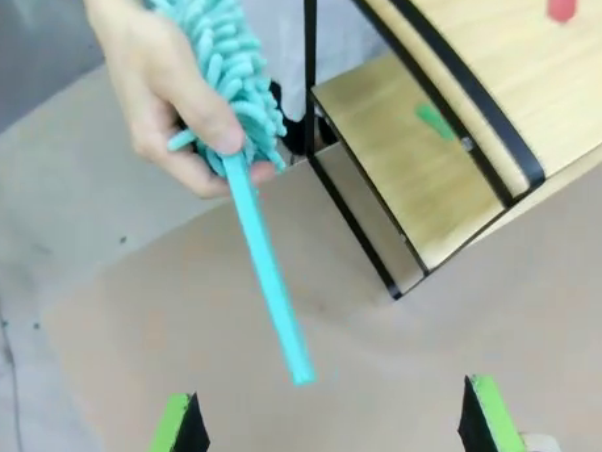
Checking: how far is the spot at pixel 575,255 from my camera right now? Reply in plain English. The camera is separated from the spot at pixel 575,255 by 0.544 m.
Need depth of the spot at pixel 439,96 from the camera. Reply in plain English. The range from the camera to the spot at pixel 439,96 is 0.232 m.
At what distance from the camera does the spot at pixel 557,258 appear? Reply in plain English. The spot at pixel 557,258 lies at roughly 0.544 m from the camera.
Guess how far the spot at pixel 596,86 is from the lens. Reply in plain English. Along the camera's viewing axis, the spot at pixel 596,86 is 0.228 m out.
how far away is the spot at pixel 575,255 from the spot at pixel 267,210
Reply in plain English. A string stretched from the spot at pixel 267,210 to the spot at pixel 575,255 would measure 0.397 m.
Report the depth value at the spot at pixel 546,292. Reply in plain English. The spot at pixel 546,292 sits 0.532 m from the camera.
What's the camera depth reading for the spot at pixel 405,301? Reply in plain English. From where the picture was taken, the spot at pixel 405,301 is about 0.536 m away.
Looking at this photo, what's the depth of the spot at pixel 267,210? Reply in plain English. The spot at pixel 267,210 appears at a camera distance of 0.573 m.
